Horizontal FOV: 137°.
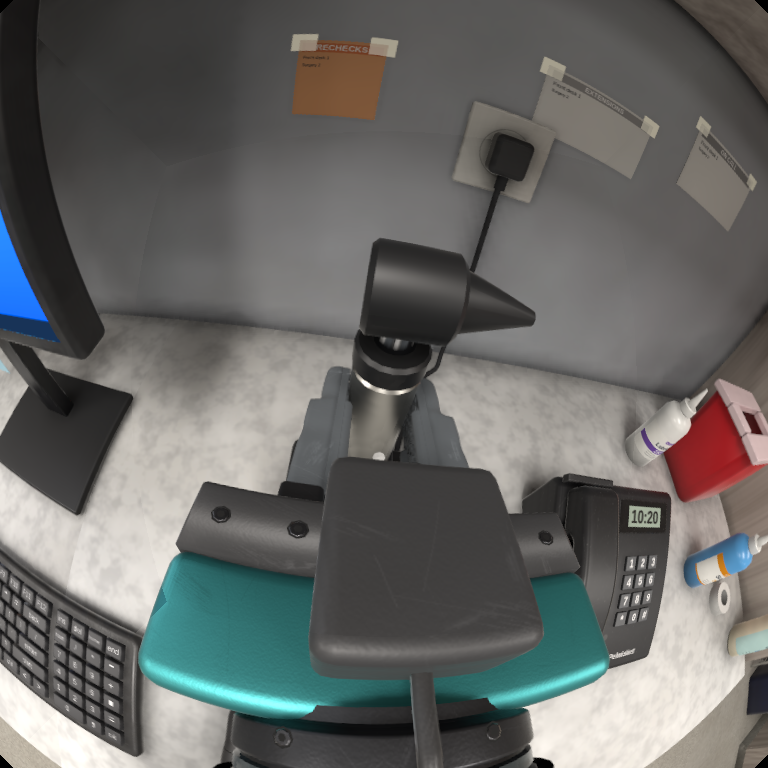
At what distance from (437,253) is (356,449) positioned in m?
0.106

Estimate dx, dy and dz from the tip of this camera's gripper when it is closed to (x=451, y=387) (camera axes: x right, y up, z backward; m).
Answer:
(0.089, 0.002, -0.243)

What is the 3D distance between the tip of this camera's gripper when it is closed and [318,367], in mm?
241

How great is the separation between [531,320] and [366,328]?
0.189 ft

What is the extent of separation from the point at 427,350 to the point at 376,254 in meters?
0.045

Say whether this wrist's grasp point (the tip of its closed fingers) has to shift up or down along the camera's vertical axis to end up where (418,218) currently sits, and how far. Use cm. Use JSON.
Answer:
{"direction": "up", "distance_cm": 17.3}

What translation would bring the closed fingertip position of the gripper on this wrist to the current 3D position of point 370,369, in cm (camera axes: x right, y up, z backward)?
(-0.2, 1.1, 4.5)

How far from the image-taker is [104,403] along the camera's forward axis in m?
0.280

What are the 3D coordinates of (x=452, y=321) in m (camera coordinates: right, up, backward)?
(0.020, 0.018, -0.090)

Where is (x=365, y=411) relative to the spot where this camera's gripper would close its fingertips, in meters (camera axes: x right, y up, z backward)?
(-0.004, -0.005, 0.025)

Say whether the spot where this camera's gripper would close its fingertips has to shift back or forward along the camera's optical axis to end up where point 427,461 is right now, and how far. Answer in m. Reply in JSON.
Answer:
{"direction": "back", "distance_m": 0.054}

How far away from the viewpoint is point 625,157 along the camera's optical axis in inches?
7.97

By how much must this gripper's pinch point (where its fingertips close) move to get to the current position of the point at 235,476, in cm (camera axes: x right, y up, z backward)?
(-14.1, -8.4, -12.4)

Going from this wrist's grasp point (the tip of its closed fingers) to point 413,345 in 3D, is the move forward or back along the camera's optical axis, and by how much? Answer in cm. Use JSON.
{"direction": "back", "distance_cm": 4.5}

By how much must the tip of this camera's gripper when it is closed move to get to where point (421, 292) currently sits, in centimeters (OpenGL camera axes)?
(1.4, 3.1, 7.2)

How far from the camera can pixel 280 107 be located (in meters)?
0.203

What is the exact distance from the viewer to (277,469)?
296mm

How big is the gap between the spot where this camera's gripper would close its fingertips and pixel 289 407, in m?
0.211

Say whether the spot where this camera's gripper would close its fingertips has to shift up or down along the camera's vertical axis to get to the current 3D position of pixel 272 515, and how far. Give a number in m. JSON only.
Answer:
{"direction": "down", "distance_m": 0.023}

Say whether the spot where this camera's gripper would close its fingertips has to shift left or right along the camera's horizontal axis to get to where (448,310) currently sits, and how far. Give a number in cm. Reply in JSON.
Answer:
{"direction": "right", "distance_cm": 2.2}
